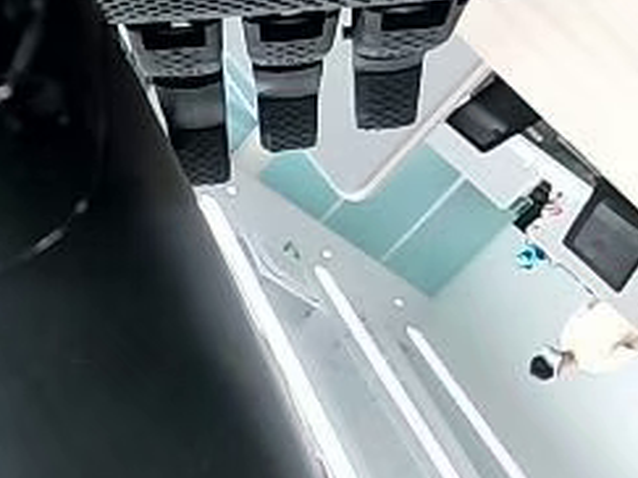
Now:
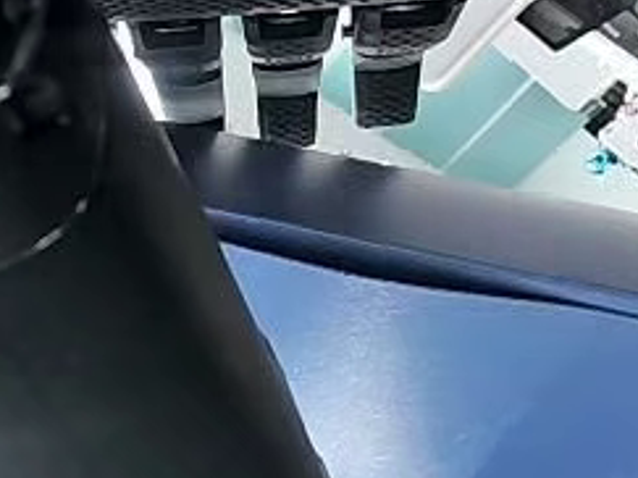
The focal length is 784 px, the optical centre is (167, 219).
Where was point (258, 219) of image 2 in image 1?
hidden
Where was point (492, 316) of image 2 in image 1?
out of view
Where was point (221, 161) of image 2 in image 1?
hidden
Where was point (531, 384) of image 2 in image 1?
out of view
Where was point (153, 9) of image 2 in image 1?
on the gripper
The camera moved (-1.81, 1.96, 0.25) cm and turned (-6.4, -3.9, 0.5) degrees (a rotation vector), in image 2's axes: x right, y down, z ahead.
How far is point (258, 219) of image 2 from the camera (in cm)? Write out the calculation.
Same point in image 1: hidden, so can't triangulate
Estimated depth ≈ 12.2 cm
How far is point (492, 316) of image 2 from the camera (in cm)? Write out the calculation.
Same point in image 1: out of view, so can't triangulate
Estimated depth ≈ 11.7 cm
